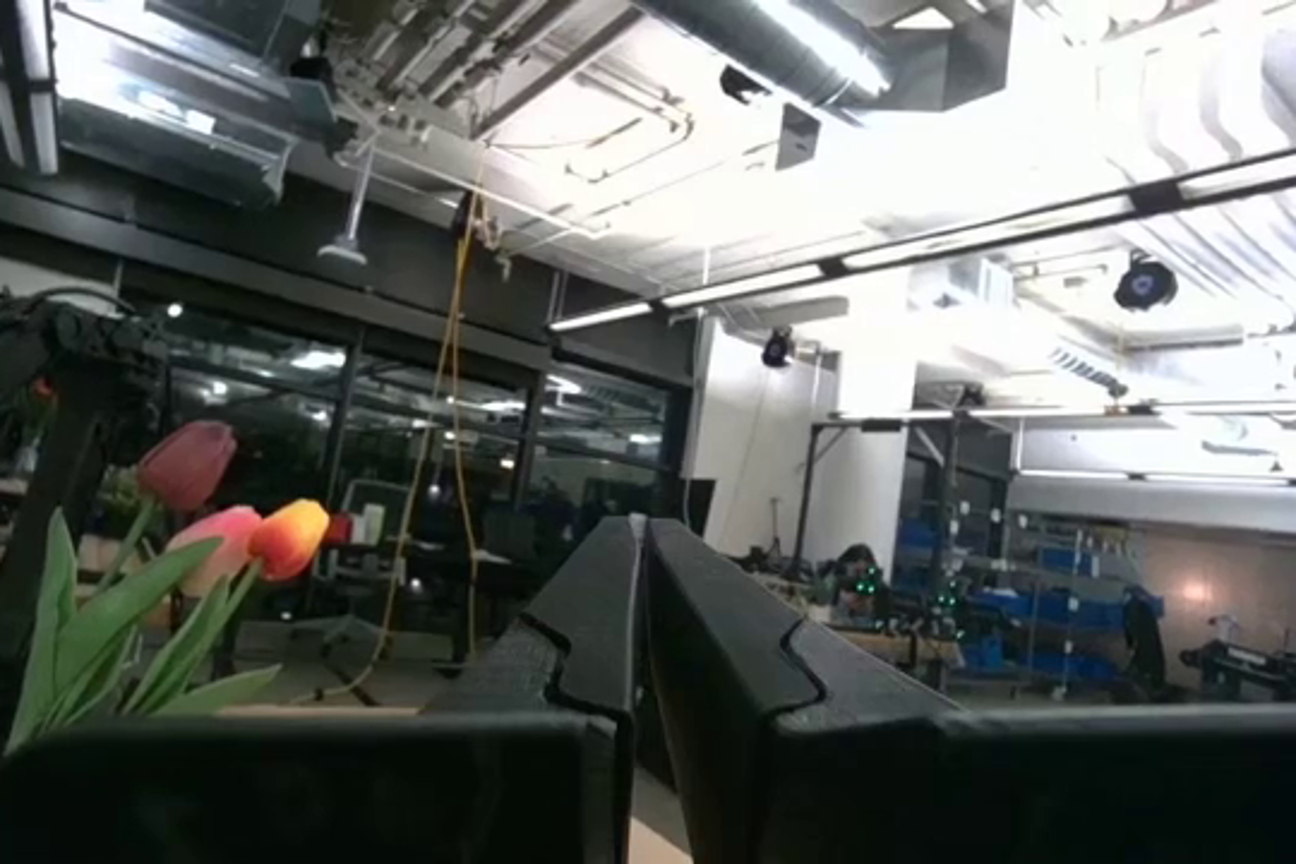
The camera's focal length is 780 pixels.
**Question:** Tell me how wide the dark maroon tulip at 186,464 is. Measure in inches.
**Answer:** About 1.3in.

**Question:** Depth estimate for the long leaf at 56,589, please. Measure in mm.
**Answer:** About 346mm.

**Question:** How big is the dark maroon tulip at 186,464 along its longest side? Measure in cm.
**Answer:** About 4.7cm.

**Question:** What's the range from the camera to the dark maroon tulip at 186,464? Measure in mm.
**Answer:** About 376mm.

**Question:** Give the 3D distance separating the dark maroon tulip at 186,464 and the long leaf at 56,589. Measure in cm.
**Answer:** About 7.6cm.

